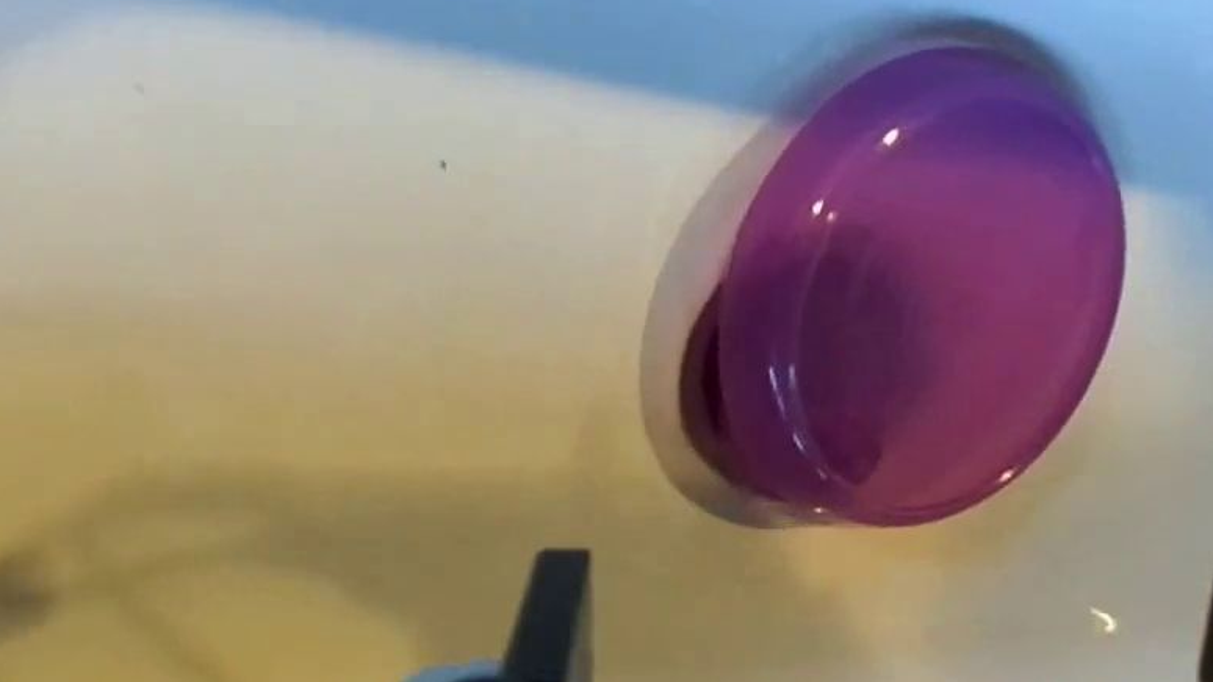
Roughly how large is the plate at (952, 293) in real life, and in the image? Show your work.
Actual size ≈ 17.7 cm
Edges: (819, 517), (1021, 64)
Apparent size = √((1021 - 819)² + (517 - 64)²) = 496 px
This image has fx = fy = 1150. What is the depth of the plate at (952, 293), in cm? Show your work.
Distance from the camera = focal length · actual size / apparent size = 1150 · 17.7 / 496 = 41.0 cm
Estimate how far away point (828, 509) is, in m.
0.439
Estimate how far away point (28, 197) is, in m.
0.312
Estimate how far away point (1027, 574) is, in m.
0.553
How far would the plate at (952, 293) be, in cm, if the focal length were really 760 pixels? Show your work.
Distance from the camera = focal length · actual size / apparent size = 760 · 17.7 / 496 = 27.1 cm
